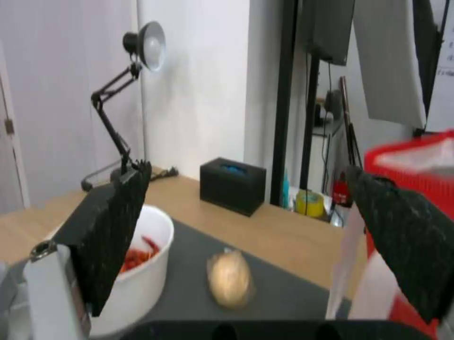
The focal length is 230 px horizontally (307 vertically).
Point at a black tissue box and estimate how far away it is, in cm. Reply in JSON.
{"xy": [232, 185], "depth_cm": 74.4}
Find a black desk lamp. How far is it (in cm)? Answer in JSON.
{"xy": [145, 46], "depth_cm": 74.8}
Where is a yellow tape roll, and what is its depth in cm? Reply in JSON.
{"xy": [316, 209], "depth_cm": 101.2}
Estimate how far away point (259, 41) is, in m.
0.828
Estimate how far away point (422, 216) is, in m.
0.078
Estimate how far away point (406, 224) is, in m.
0.083
